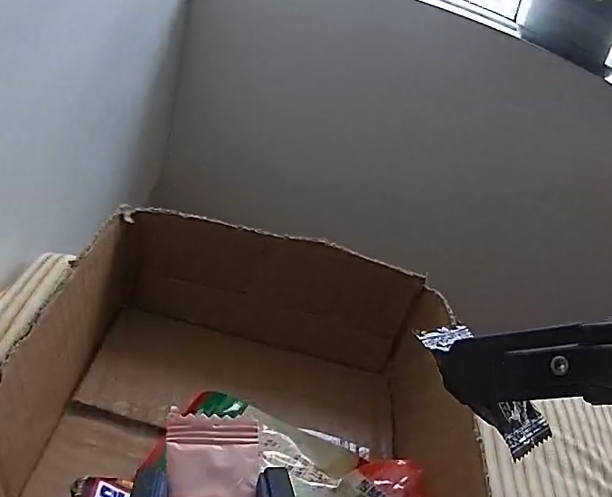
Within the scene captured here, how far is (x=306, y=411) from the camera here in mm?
263

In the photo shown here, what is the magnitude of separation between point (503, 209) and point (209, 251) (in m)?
0.583

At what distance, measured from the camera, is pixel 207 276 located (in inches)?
11.25

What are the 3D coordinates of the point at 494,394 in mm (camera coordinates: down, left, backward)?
(37, -51, -138)

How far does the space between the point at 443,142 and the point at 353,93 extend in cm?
13.4

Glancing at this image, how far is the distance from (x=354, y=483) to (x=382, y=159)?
22.72 inches

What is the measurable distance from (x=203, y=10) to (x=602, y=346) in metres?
0.646

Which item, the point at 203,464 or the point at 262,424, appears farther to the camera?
the point at 262,424

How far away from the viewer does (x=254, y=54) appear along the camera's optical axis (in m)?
0.665

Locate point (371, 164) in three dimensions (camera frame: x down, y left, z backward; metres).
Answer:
(-0.112, -0.089, -0.734)

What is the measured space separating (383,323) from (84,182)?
266 mm

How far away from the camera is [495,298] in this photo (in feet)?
2.709

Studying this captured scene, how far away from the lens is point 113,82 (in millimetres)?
431

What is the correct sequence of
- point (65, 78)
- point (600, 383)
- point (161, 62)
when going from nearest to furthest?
point (600, 383) → point (65, 78) → point (161, 62)

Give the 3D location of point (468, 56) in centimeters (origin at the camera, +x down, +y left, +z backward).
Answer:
(-24.7, -21.1, -66.0)

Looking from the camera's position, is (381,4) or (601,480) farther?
(381,4)

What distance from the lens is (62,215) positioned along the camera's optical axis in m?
0.383

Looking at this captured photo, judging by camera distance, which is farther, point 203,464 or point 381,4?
point 381,4

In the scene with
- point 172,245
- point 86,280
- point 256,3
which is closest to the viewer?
point 86,280

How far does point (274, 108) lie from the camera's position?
0.698m

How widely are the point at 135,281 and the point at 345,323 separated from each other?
0.374ft

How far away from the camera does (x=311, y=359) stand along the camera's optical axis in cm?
29.7

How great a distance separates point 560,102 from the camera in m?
0.680
